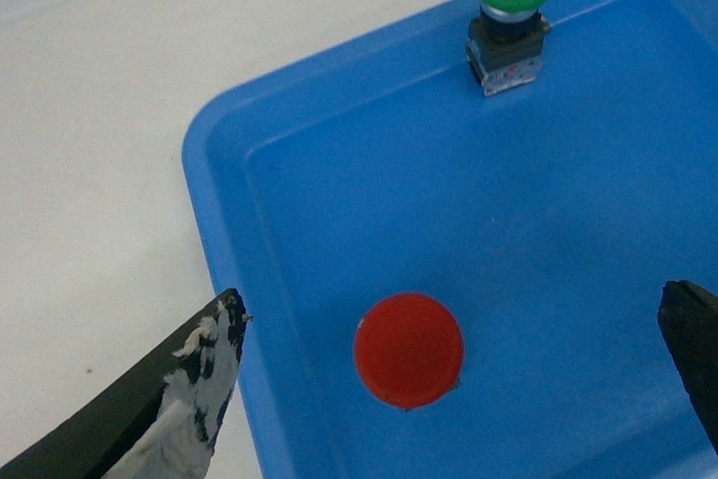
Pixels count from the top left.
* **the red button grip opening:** 3.8 centimeters
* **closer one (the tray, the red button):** The red button
